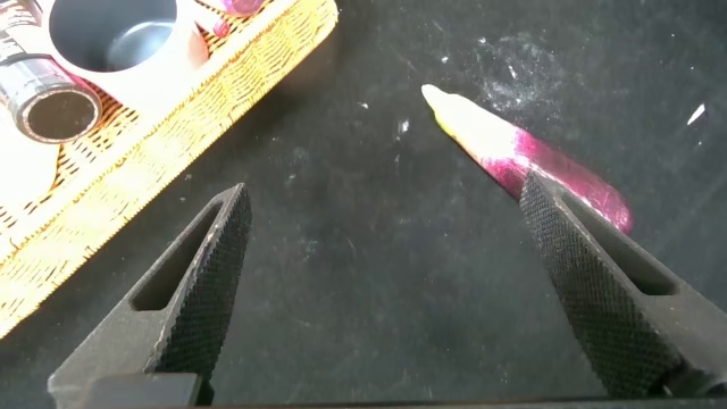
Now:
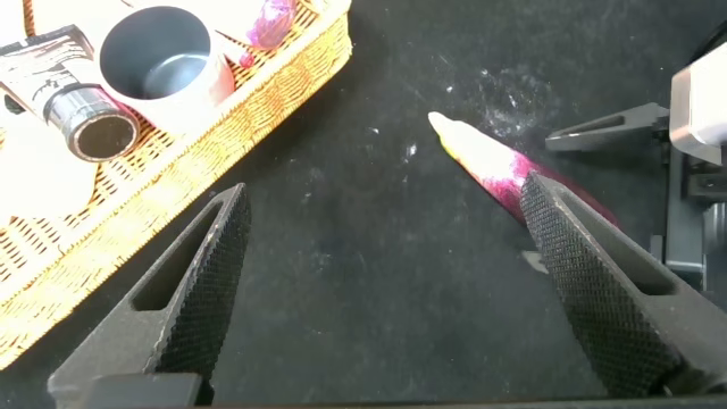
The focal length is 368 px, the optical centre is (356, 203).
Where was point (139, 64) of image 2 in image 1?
[99, 32]
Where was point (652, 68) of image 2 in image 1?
[663, 35]
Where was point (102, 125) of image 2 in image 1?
[56, 102]
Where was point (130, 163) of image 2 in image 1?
[95, 144]
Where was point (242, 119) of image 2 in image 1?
[217, 94]
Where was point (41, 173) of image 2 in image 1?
out of view
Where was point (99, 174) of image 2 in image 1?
[61, 157]
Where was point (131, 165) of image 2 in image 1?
[96, 146]
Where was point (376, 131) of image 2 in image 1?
[365, 106]
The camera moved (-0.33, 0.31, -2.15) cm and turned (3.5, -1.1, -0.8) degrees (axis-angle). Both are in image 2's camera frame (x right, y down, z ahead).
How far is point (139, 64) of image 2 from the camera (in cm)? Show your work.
Same point in image 1: (99, 32)
Lens distortion: small
With the camera's turn undone = (99, 32) rotated by (-3.5, 1.1, 0.8) degrees = (118, 57)
Shift in x = 118 - 139 = -21 px
Pixels from centre = 118 - 356 = -238 px
Depth = (focal length * move right - pixels from centre * move ahead) / shift = (368 * (-0.33) - (-238) * (-2.15)) / (-21) = (-121.44 - 511.7) / (-21) = -633.14 / (-21) = 30.1 cm
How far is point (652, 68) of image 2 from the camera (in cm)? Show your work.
Same point in image 1: (663, 35)
Lens distortion: small
With the camera's turn undone = (663, 35) rotated by (-3.5, 1.1, 0.8) degrees = (669, 63)
Shift in x = 669 - 652 = 17 px
Pixels from centre = 669 - 356 = 313 px
Depth = (focal length * move right - pixels from centre * move ahead) / shift = (368 * (-0.33) - 313 * (-2.15)) / 17 = (-121.44 - (-672.95)) / 17 = 551.51 / 17 = 32.4 cm
